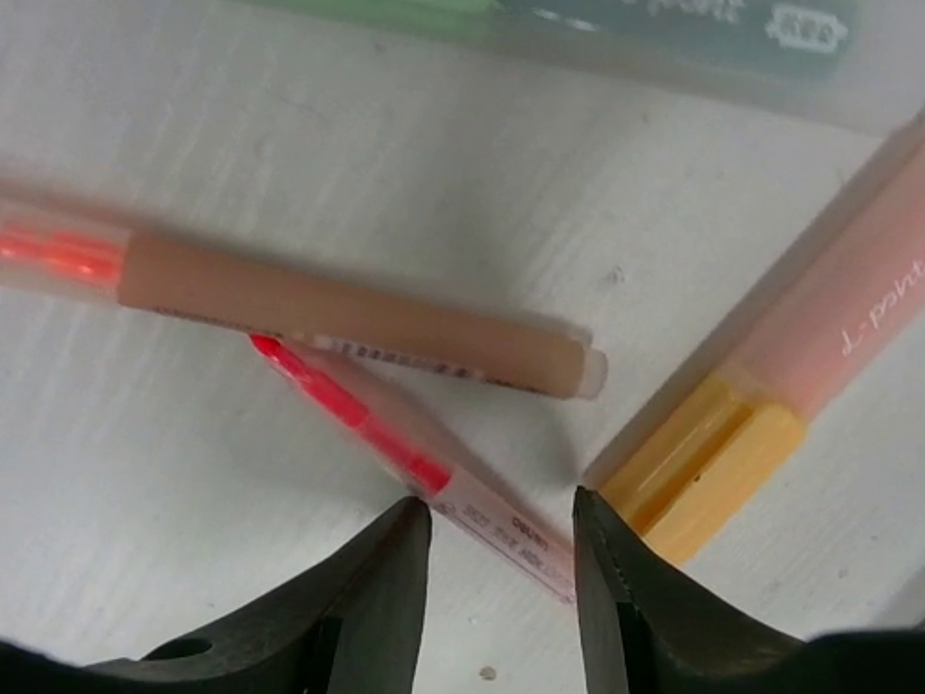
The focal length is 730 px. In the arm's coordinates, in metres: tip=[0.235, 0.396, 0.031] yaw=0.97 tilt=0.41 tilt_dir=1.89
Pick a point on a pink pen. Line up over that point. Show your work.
Pink pen: at (358, 398)
Going straight down, the gripper lands at: (500, 510)
Offset right in the image ≈ -0.025 m
Offset up in the image ≈ 0.029 m
Image right, in the arm's axes = (cos(yaw), sin(yaw)) = (cos(0.97), sin(0.97)) = (0.565, 0.825)
Image up, in the arm's axes = (-sin(yaw), cos(yaw)) = (-0.825, 0.565)
Move = offset right × image right + offset up × image up = -0.025 × (0.565, 0.825) + 0.029 × (-0.825, 0.565) = (-0.038, -0.004) m
Target = tip + move = (0.235, 0.396) + (-0.038, -0.004) = (0.197, 0.392) m
Length of the move = √((-0.038)² + (-0.004)²) = 0.038 m
Lined up to begin with (within 0.02 m)? 0.038 ≥ 0.02, so no
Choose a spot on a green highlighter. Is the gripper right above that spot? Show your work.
Green highlighter: at (828, 46)
Going straight down, the gripper lands at: (500, 510)
Offset right in the image ≈ 0.052 m
Offset up in the image ≈ 0.084 m
Image right, in the arm's axes = (cos(yaw), sin(yaw)) = (cos(0.97), sin(0.97)) = (0.565, 0.825)
Image up, in the arm's axes = (-sin(yaw), cos(yaw)) = (-0.825, 0.565)
Move = offset right × image right + offset up × image up = 0.052 × (0.565, 0.825) + 0.084 × (-0.825, 0.565) = (-0.040, 0.090) m
Target = tip + move = (0.235, 0.396) + (-0.040, 0.090) = (0.195, 0.486) m
Length of the move = √((-0.040)² + 0.090²) = 0.098 m
Lined up (within 0.02 m)? 0.098 ≥ 0.02, so no
